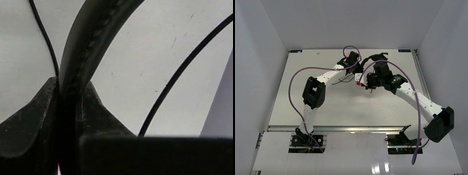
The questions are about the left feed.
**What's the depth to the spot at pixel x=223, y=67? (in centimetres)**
57 centimetres.

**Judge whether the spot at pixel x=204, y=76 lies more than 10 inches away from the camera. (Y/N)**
Y.

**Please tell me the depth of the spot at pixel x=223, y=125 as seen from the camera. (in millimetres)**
652 millimetres.

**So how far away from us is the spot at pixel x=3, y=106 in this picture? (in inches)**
11 inches.

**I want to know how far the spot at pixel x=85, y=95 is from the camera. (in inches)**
5 inches.

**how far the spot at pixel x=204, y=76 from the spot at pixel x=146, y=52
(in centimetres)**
18 centimetres.

